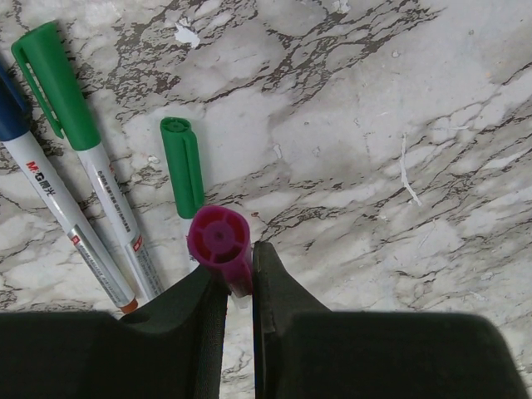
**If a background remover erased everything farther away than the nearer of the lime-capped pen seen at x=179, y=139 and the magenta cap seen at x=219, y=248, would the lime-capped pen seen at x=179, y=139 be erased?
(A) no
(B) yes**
B

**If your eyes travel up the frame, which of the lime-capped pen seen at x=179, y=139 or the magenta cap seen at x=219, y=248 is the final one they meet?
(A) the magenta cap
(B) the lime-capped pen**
B

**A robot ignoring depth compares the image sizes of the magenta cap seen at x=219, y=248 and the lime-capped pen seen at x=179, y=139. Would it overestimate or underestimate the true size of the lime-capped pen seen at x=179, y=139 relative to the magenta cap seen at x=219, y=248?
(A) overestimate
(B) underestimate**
B

